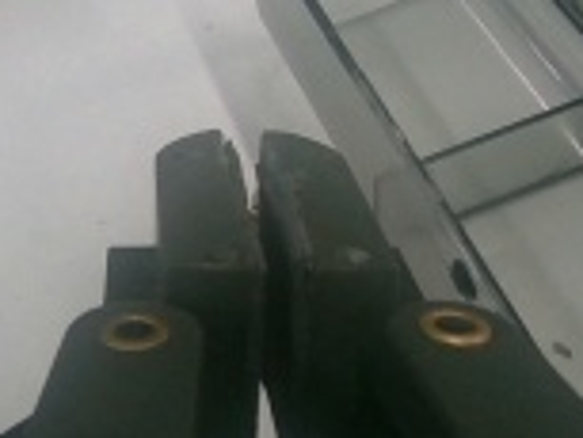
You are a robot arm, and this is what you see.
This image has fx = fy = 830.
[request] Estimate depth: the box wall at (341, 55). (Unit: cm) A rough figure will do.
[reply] 14
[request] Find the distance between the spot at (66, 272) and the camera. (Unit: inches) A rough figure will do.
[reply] 7
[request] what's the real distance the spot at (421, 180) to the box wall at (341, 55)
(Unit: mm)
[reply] 28
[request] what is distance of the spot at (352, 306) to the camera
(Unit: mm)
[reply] 77
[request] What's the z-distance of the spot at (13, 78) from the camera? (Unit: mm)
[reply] 201
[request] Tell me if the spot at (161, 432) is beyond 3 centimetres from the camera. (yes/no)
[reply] Yes
